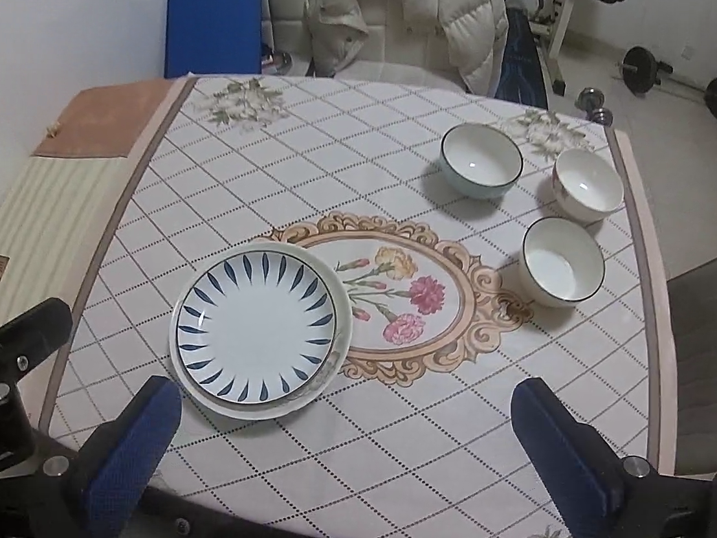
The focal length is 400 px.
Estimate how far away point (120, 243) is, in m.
0.509
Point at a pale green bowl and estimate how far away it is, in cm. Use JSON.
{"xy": [480, 159], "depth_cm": 51.8}
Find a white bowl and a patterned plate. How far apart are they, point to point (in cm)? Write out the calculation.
White bowl: pixel (562, 261), depth ≈ 46.3 cm
Patterned plate: pixel (256, 327), depth ≈ 42.5 cm
Gap in the image plane ≈ 38.6 cm
Depth gap = 46.3 - 42.5 = 3.8 cm
Straight-line distance = √(gap in the image plane² + depth gap²) = √(38.6² + 3.8²) = 38.8 cm
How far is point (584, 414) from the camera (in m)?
0.376
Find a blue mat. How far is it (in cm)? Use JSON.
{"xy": [212, 26], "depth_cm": 94.9}
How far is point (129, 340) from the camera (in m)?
0.443
